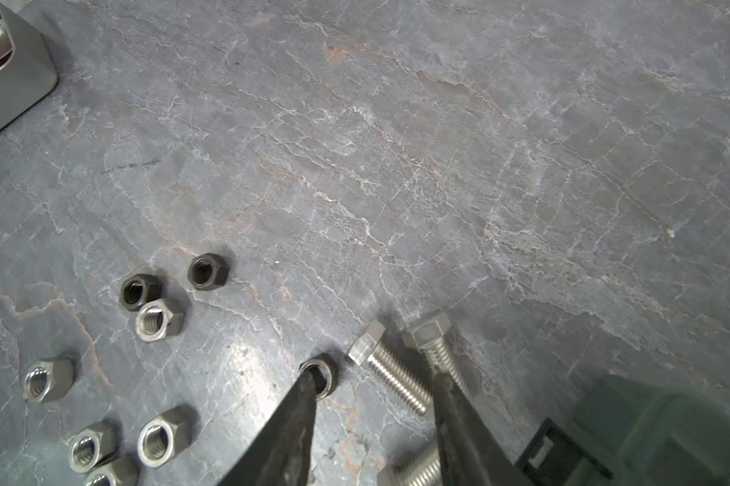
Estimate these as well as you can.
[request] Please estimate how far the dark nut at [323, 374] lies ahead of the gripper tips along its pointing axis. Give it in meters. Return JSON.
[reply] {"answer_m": 0.048}
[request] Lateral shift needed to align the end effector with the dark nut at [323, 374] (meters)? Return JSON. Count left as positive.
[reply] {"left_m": 0.027}
